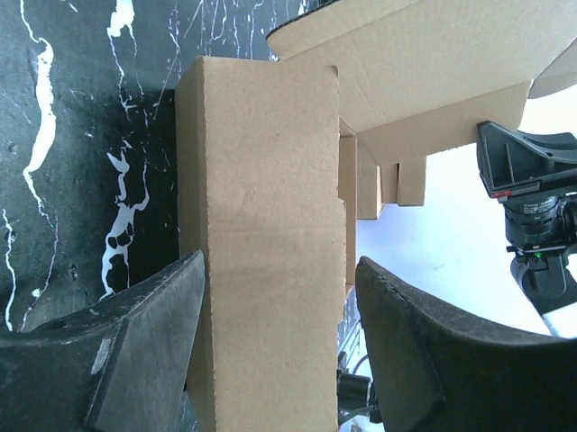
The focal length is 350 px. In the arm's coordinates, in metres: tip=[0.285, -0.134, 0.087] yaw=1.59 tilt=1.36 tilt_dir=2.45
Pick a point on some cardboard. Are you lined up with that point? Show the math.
Cardboard: pixel (261, 209)
Where the gripper would land if it went straight down: (240, 261)
Offset right in the image ≈ 0.007 m
Offset up in the image ≈ 0.023 m
Image right, in the arm's axes = (cos(yaw), sin(yaw)) = (cos(1.59), sin(1.59)) = (-0.019, 1.000)
Image up, in the arm's axes = (-sin(yaw), cos(yaw)) = (-1.000, -0.019)
Move = offset right * image right + offset up * image up = 0.007 * (-0.019, 1.000) + 0.023 * (-1.000, -0.019) = (-0.023, 0.007) m
New position = tip + move = (0.285, -0.134) + (-0.023, 0.007) = (0.262, -0.127) m
Length of the move = sqrt((-0.023)^2 + 0.007^2) = 0.024 m
Lined up (within 0.02 m)? 0.024 >= 0.02, so no
